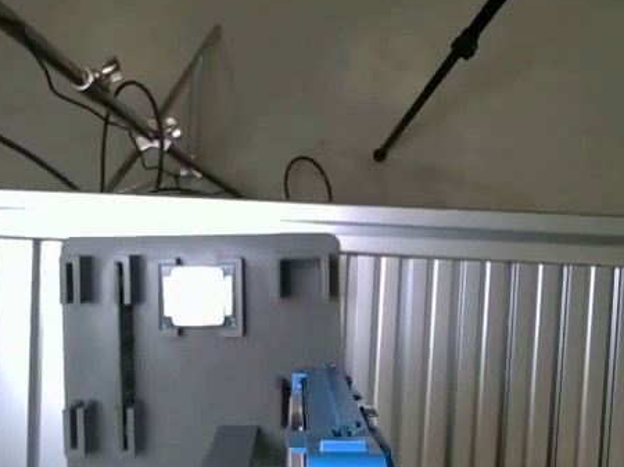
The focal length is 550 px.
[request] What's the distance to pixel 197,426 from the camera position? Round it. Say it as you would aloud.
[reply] Forty centimetres.
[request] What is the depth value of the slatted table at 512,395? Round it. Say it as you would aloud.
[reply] Forty-one centimetres.
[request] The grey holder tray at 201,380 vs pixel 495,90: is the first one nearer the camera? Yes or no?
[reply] Yes.
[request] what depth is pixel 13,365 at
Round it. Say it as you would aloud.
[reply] Forty centimetres.
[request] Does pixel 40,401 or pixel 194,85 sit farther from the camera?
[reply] Pixel 194,85.
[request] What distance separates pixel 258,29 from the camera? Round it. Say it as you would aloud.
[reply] One hundred twenty-seven centimetres.
